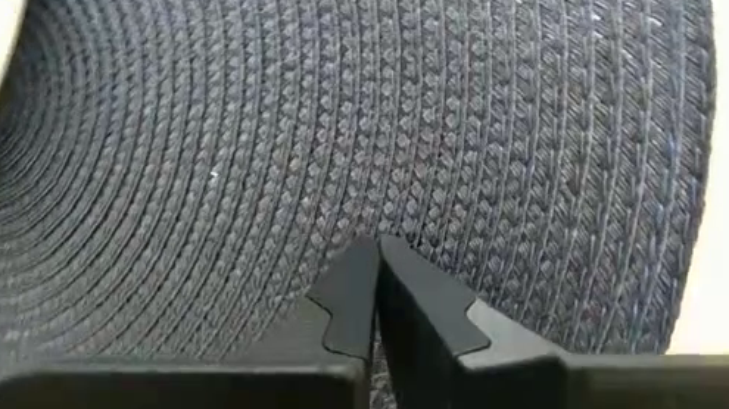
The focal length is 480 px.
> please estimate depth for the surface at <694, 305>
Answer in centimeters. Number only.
8.9
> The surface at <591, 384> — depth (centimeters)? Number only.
3.6
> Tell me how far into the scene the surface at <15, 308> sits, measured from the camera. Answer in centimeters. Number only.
13.5
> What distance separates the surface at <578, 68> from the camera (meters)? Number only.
0.095
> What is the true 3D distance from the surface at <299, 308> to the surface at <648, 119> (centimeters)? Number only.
7.2
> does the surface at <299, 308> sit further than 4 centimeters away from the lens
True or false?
True.
